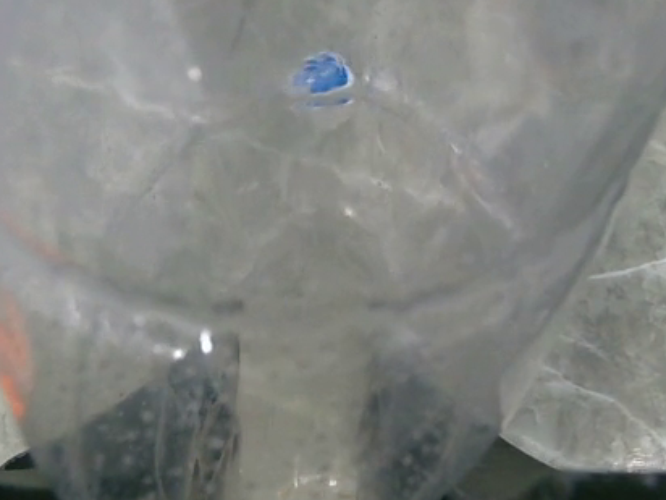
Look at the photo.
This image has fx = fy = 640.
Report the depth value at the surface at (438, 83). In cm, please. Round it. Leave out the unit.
29
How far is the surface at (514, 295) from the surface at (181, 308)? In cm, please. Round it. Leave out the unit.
15
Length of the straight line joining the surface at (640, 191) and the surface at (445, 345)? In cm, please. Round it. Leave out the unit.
10
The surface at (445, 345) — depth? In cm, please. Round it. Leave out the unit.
26
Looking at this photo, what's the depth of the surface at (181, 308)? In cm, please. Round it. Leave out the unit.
28
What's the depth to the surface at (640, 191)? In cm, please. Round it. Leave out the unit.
26
